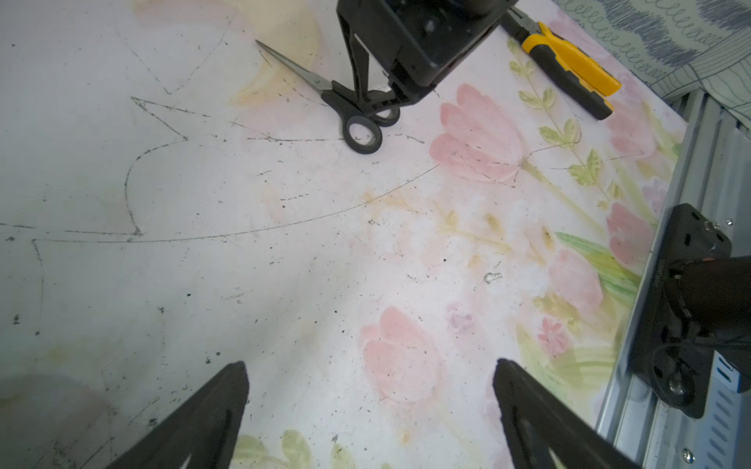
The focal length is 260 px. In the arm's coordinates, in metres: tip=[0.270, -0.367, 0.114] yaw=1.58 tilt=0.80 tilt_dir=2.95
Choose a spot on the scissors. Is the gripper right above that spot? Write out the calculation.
Scissors: pixel (337, 96)
Where the gripper would land: (344, 350)
Error right in the picture ≈ -0.012 m
Error up in the picture ≈ 0.189 m
Picture right, in the arm's axes = (cos(yaw), sin(yaw)) = (cos(1.58), sin(1.58)) = (-0.009, 1.000)
Picture up, in the arm's axes = (-sin(yaw), cos(yaw)) = (-1.000, -0.009)
Move = error right × picture right + error up × picture up = -0.012 × (-0.009, 1.000) + 0.189 × (-1.000, -0.009) = (-0.189, -0.014) m
Target = tip + move = (0.270, -0.367) + (-0.189, -0.014) = (0.081, -0.381) m
Length of the move = √((-0.189)² + (-0.014)²) = 0.190 m
Lined up (within 0.02 m)? 0.190 ≥ 0.02, so no
